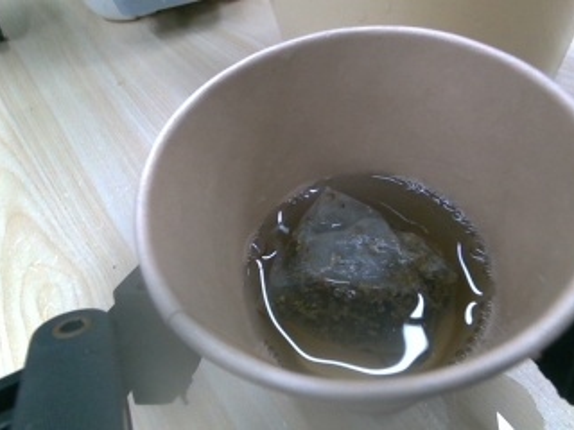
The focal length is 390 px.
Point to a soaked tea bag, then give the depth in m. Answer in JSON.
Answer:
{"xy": [352, 269], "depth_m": 0.095}

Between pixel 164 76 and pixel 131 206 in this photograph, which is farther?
pixel 164 76

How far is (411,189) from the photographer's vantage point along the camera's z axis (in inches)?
3.53

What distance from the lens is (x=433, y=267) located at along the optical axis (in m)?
0.091

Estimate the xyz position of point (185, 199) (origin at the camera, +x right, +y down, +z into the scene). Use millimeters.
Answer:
(-16, -2, 66)

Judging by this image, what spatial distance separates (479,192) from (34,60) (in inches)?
12.54

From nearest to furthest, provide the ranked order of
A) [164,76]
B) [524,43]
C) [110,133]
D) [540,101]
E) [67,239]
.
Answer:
[540,101] → [524,43] → [67,239] → [110,133] → [164,76]

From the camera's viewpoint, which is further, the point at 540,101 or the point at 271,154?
the point at 271,154

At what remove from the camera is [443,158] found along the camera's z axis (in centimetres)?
9.3

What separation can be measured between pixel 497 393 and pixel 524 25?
0.390 feet

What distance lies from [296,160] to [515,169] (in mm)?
48

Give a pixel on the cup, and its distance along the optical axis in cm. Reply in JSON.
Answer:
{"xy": [370, 115], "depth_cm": 9.5}

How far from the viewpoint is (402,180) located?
0.313 feet

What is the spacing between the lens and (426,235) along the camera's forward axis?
0.092m

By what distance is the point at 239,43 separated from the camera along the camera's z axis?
0.245m

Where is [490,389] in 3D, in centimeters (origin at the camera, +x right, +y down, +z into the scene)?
(5.9, 5.1, 10.8)

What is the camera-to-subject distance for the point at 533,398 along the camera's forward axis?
10.5 cm

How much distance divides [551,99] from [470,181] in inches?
0.88

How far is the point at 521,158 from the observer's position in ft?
0.239
